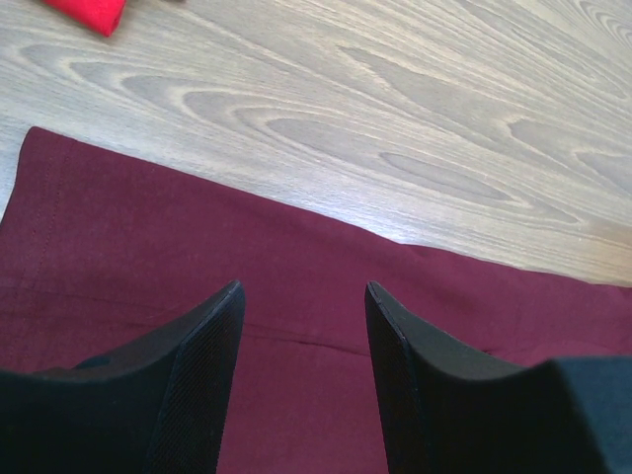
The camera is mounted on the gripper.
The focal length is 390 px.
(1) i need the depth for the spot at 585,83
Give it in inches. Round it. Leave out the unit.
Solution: 17
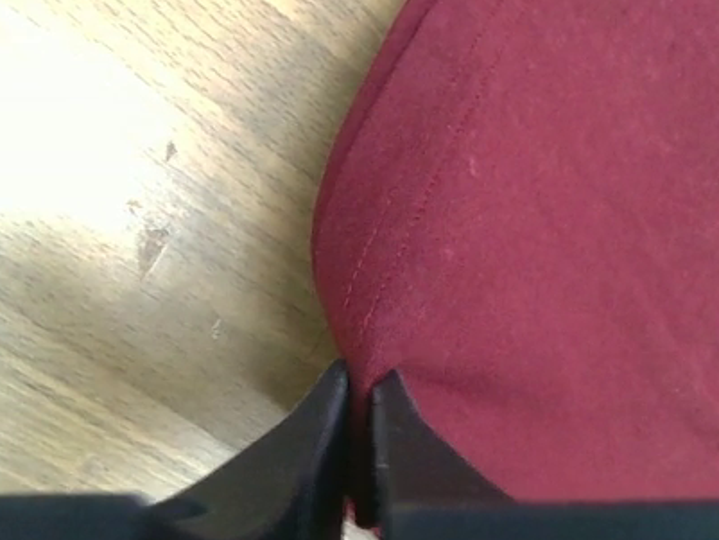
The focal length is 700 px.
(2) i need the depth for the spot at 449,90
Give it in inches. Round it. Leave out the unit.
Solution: 8
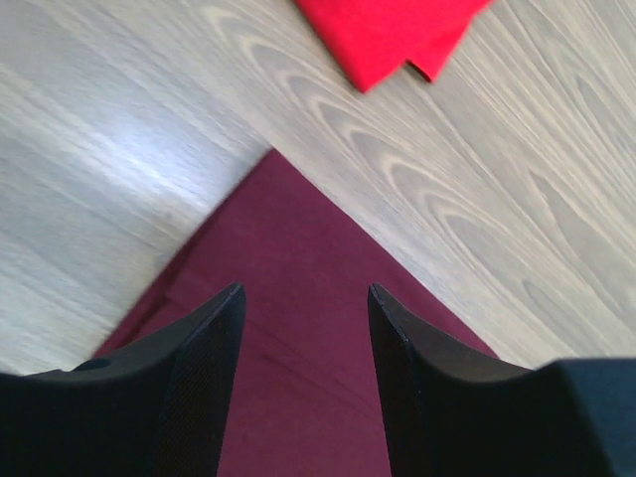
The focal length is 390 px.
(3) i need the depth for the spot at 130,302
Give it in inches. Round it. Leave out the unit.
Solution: 8
